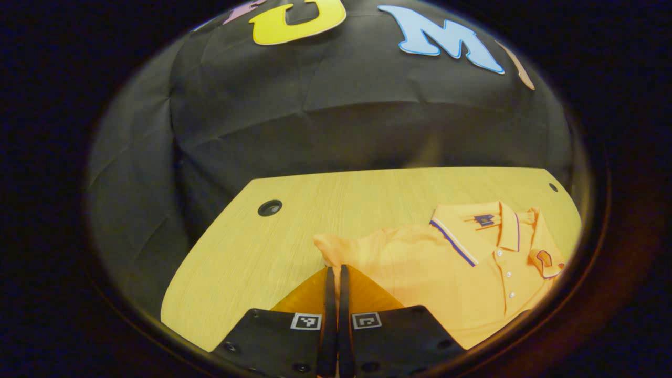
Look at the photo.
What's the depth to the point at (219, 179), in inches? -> 21.3in
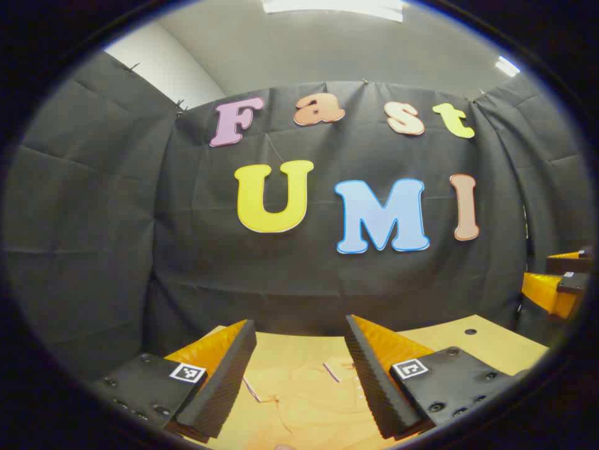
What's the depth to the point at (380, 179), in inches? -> 17.6in
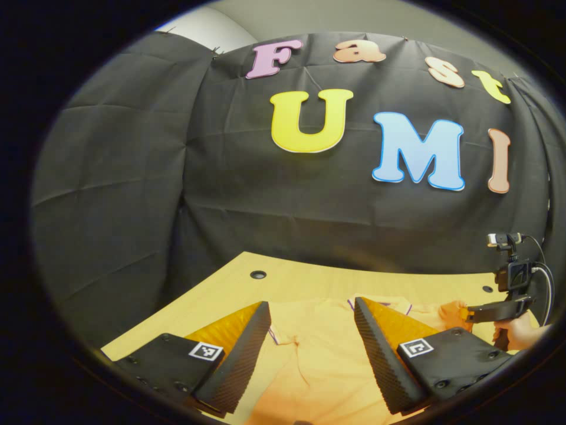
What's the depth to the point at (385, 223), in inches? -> 24.6in
